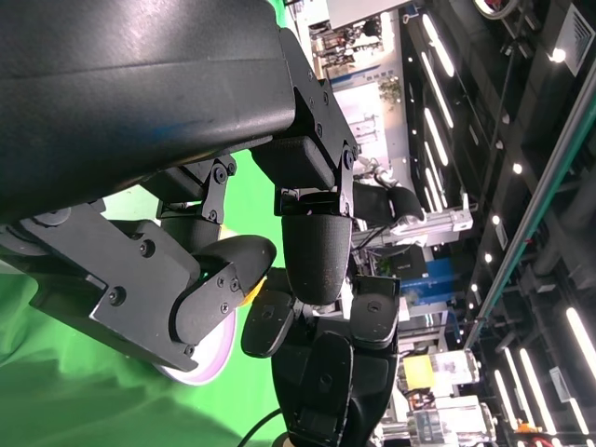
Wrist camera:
Q: Can you tell me which is farther away, the spot at (385,250) or the spot at (158,20)? Tell me briefly.
A: Looks like the spot at (385,250).
Q: The spot at (546,106) and the spot at (473,47): which of them is farther from the lens? Tell me briefly.
A: The spot at (473,47) is farther.
Q: please estimate depth for the spot at (474,306)
(Unit: metres) Round it. Tell me briefly.
A: Maybe 5.8 m.
Q: Between the spot at (463,80) and the spot at (14,291), which is at greater depth? Tell me briefly.
A: The spot at (463,80) is the farther one.
Q: Quick check: how far is the spot at (14,291) from the spot at (463,80)? (Unit: metres) Round it. Tell me briefly.
A: ~6.1 m
Q: Say how far the spot at (385,250) is from the spot at (473,47). (Unit: metres) Round it. Tell me briefly.
A: Around 3.3 m, point to point.
